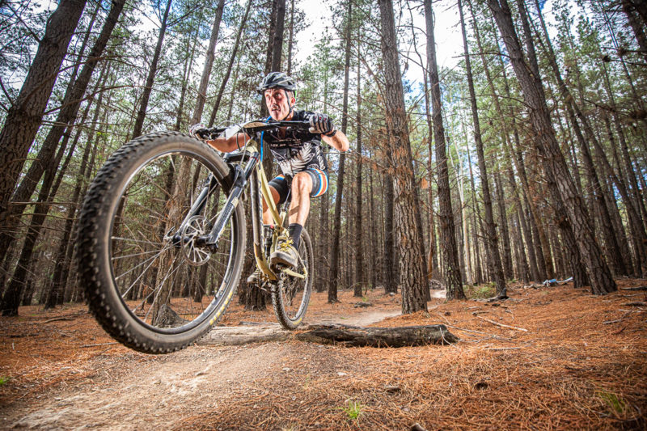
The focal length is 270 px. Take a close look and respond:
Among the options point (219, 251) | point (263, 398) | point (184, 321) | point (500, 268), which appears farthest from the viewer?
point (500, 268)

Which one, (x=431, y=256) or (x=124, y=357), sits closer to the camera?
(x=124, y=357)

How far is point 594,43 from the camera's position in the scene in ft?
42.3

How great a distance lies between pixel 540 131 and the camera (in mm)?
6094

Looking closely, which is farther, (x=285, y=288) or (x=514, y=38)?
(x=514, y=38)

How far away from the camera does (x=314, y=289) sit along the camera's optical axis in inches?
921

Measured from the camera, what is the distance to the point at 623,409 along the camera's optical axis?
1.14m

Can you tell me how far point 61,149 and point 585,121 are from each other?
20115mm

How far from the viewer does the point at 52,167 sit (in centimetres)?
860

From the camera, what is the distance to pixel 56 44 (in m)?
3.67

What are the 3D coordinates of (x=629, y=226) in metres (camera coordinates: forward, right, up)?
(19.59, 22.54, -0.83)

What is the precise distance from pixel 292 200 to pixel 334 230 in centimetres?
880

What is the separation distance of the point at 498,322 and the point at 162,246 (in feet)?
15.5

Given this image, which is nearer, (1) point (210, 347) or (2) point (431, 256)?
(1) point (210, 347)

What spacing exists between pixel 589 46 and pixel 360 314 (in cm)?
1731

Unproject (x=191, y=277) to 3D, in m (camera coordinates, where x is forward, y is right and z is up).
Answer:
(2.55, -1.27, -0.60)

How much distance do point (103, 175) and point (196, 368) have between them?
220 centimetres

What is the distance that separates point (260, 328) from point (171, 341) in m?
2.22

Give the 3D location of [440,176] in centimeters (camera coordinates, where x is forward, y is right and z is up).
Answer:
(805, 353, 117)

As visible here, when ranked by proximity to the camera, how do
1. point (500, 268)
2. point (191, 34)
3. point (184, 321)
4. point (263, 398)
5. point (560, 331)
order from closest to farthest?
point (263, 398) < point (560, 331) < point (184, 321) < point (500, 268) < point (191, 34)

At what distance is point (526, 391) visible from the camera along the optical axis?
144cm

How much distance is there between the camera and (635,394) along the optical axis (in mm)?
1211

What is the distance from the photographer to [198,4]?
9.25 m
